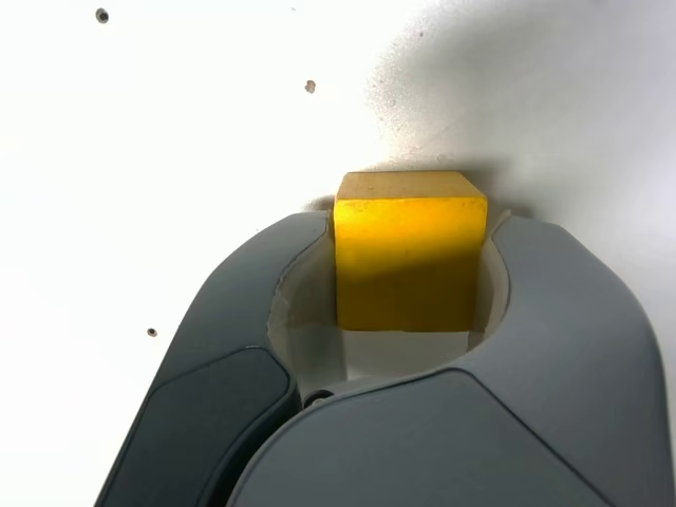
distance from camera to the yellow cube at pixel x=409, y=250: 0.105 m
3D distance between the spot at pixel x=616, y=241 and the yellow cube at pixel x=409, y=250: 0.088 m
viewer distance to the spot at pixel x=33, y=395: 0.199 m
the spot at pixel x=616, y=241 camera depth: 0.143 m
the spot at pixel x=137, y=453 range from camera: 0.060 m
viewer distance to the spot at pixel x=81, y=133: 0.151 m
